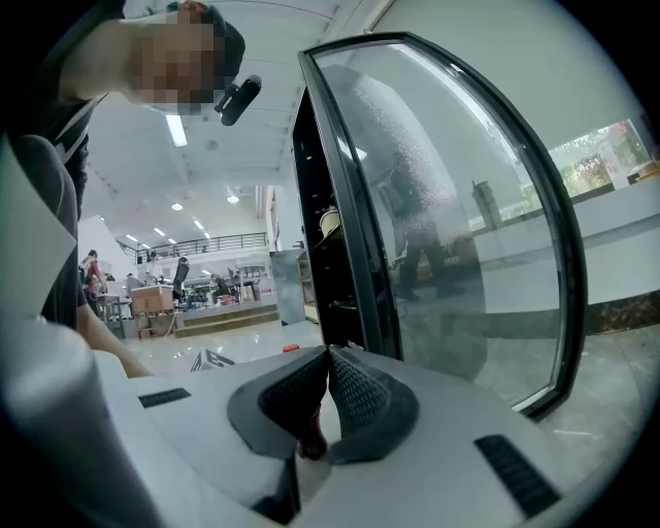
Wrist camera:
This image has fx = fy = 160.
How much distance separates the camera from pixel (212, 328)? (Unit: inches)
I'd say 68.1in.

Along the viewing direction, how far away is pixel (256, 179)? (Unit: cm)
Depth: 294.2cm.

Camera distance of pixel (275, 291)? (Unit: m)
That's 1.647m.

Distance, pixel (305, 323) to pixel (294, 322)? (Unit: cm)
My estimate is 14.5cm.

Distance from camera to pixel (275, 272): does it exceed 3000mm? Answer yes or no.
No.

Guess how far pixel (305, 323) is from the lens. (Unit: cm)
Close to 158.8cm.

